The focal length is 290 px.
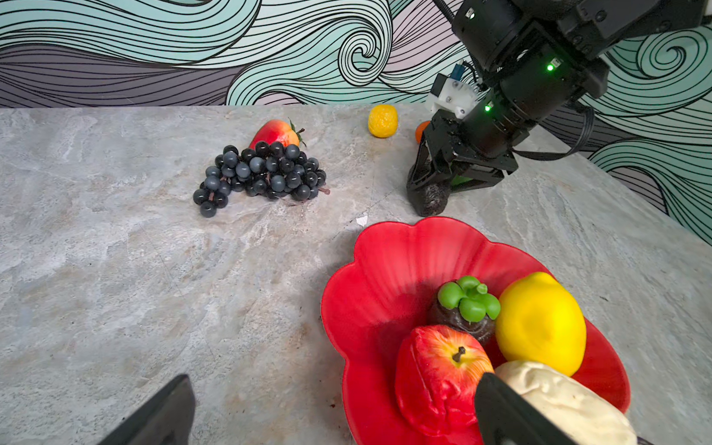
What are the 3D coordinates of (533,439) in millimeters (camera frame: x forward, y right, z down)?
(71, 41, 47)

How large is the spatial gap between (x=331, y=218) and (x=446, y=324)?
18.3cm

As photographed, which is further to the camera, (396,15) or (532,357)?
(396,15)

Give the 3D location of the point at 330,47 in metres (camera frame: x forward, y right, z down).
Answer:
(0.557, -0.052, -0.316)

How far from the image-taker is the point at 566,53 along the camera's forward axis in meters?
0.252

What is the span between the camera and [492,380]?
91 millimetres

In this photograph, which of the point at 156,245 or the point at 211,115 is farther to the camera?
the point at 211,115

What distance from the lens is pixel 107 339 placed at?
23.1cm

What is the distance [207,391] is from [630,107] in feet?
2.846

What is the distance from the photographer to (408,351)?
22.3cm

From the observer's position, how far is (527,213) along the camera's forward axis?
47.6cm

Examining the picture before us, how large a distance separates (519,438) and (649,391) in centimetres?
36.0

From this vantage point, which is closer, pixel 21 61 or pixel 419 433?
pixel 419 433

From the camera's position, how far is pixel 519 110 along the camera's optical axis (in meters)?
0.289

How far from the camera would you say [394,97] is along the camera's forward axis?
685 millimetres

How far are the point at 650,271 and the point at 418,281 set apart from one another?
0.358m

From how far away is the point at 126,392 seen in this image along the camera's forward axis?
0.211 metres

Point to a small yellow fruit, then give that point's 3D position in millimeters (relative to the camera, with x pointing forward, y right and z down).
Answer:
[383, 120], at (510, 45, -165)
